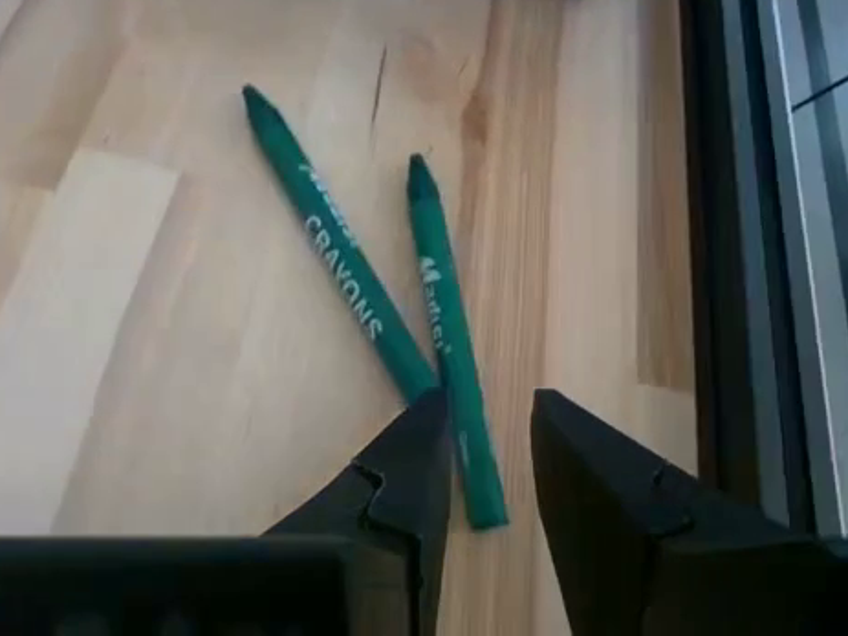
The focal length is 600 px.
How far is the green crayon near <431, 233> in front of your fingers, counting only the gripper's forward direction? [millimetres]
41
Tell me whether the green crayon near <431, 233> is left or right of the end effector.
left
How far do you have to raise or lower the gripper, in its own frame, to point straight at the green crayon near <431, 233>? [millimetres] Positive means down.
-23
